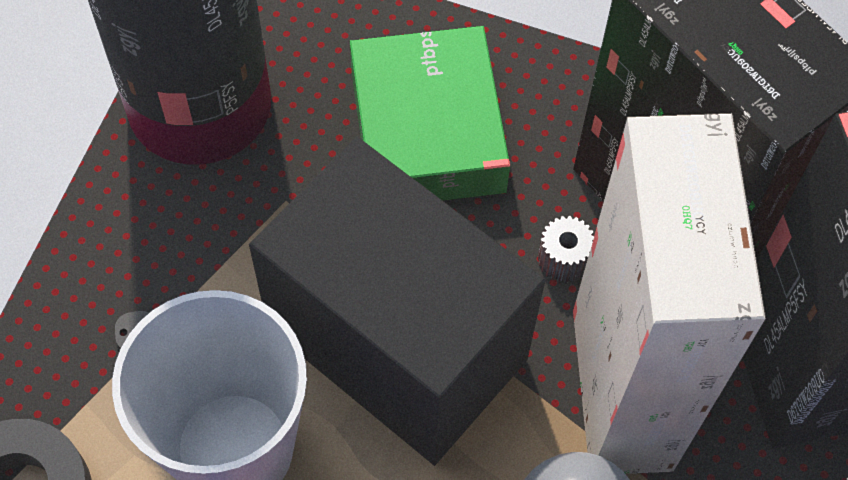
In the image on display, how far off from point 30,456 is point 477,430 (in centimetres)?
20.7

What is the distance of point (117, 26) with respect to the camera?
2.102 feet

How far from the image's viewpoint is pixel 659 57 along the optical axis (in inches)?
23.87

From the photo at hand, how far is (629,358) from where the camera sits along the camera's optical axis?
559mm

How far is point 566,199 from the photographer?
29.18 inches

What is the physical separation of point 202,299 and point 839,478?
1.014ft

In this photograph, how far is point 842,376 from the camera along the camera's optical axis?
59.9cm

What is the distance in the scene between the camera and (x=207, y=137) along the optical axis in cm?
72.3

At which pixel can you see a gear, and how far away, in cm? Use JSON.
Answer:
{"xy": [565, 249], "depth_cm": 70.4}

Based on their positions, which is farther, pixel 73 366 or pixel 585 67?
pixel 585 67

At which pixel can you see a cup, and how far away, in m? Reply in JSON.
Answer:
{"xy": [212, 388], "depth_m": 0.678}

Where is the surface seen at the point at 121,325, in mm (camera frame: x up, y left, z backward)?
(-42, 147, -704)

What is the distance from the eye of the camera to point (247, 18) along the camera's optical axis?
0.669 m

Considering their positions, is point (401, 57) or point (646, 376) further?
point (401, 57)

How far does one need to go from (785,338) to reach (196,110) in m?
0.295

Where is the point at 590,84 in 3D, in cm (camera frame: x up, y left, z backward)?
(8.3, -8.8, -77.1)

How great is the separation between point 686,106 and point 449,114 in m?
0.151

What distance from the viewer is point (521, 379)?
69.9cm

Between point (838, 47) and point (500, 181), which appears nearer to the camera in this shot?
point (838, 47)
